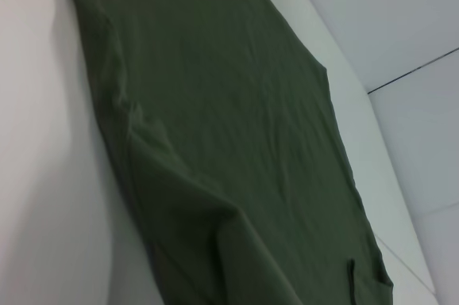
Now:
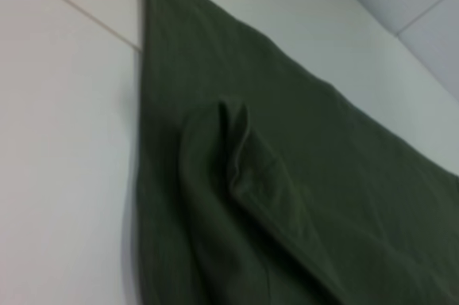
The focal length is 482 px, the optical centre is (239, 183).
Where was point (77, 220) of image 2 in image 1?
[11, 47]
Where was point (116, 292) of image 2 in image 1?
[47, 117]
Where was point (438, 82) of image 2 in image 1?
[331, 38]
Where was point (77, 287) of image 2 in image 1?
[13, 101]
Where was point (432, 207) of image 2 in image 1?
[315, 133]
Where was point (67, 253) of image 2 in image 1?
[3, 72]
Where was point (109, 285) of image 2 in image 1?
[41, 109]
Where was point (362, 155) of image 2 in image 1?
[262, 75]
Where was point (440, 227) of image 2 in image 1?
[319, 151]
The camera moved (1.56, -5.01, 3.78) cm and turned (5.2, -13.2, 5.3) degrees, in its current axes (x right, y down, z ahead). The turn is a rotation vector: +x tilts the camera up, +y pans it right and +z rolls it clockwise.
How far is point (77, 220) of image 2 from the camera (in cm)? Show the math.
Same point in image 1: (11, 47)
Lens distortion: small
Corrected for the turn = (11, 47) rotated by (-5.2, 13.2, -5.3) degrees = (130, 116)
Shift in y = 116 - 220 = -104 px
Pixels from centre = 116 - 183 = -67 px
Depth = (focal length * move down - pixels from centre * move ahead) / shift = (482 * (-5.01) - (-67) * 3.78) / (-104) = (-2414.82 - (-253.26)) / (-104) = -2161.56 / (-104) = 20.8 cm
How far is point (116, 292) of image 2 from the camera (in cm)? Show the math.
Same point in image 1: (47, 117)
Lens distortion: small
Corrected for the turn = (47, 117) rotated by (-5.2, 13.2, -5.3) degrees = (165, 176)
Shift in y = 176 - 292 = -116 px
Pixels from centre = 176 - 183 = -7 px
Depth = (focal length * move down - pixels from centre * move ahead) / shift = (482 * (-5.01) - (-7) * 3.78) / (-116) = (-2414.82 - (-26.46)) / (-116) = -2388.36 / (-116) = 20.6 cm
